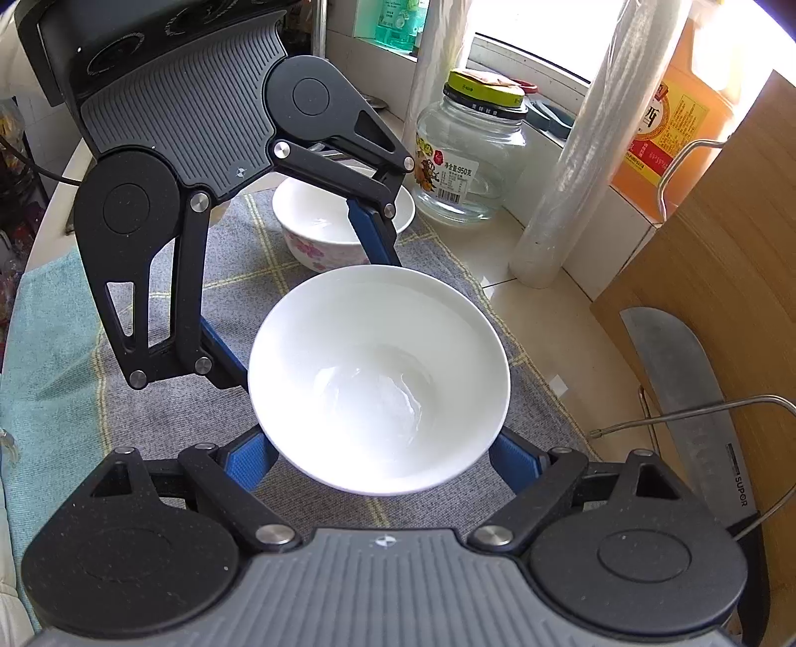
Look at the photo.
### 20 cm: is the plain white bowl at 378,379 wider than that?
no

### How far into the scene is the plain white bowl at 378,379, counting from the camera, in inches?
6.6 in from the camera.

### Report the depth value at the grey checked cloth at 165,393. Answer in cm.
About 21.2 cm from the camera.

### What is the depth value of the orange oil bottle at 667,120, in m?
Roughly 0.196 m from the viewpoint.

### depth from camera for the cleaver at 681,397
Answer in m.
Roughly 0.180 m.

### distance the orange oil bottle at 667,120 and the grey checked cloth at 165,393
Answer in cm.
My estimate is 43.0 cm.

